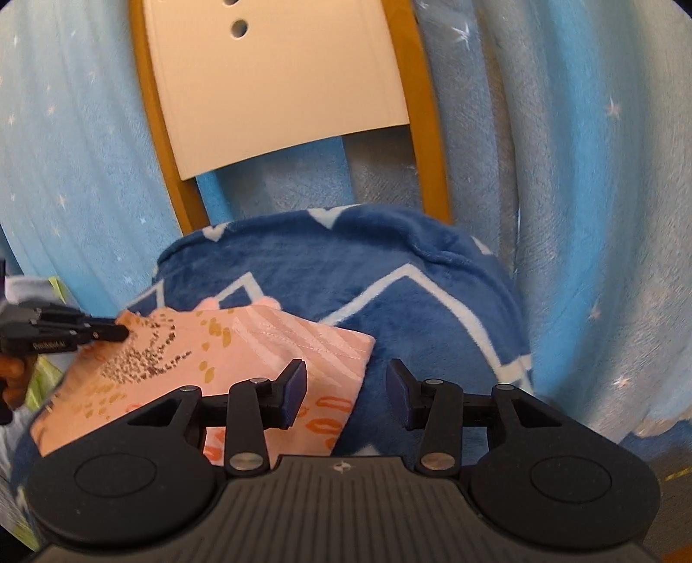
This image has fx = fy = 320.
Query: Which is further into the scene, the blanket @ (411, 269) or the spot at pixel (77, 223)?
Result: The spot at pixel (77, 223)
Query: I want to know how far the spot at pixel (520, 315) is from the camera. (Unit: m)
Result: 0.240 meters
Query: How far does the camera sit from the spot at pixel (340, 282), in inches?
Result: 10.5 inches
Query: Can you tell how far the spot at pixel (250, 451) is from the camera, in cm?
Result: 6.0 centimeters
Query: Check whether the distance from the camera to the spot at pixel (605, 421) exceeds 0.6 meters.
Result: No
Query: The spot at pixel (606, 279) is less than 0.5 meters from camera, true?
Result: Yes
